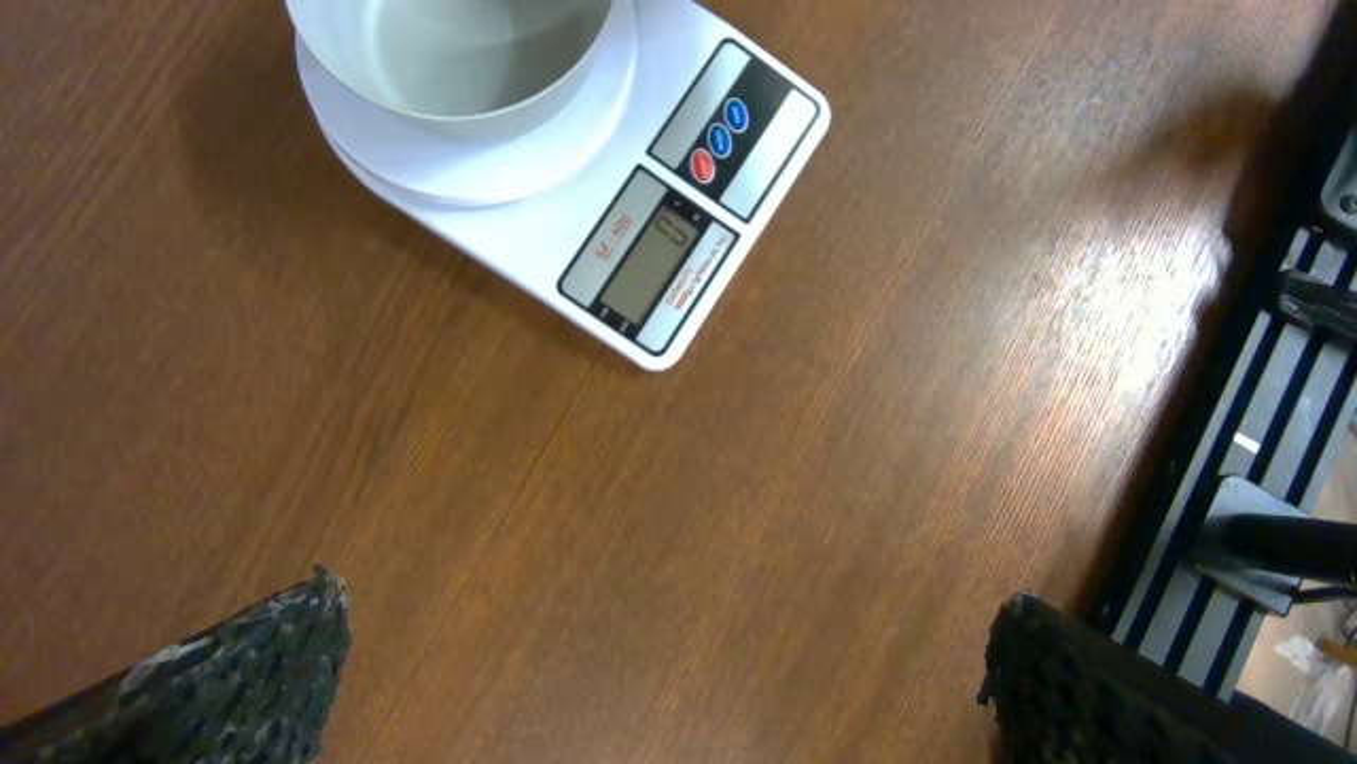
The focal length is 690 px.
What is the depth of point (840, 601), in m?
0.315
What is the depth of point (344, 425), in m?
0.310
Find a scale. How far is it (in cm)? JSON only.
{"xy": [609, 209], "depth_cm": 30.3}
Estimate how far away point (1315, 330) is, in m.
0.319
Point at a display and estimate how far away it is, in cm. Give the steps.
Pixel: (666, 240)
Opposite edges: (618, 313), (681, 217)
Span in the image = sqrt((681 - 618)**2 + (313 - 217)**2) = 115 px
Physical span ~ 5.2 cm
Depth = focal length * physical span / span in the image = 690 * 5.2 / 115 = 31.2 cm
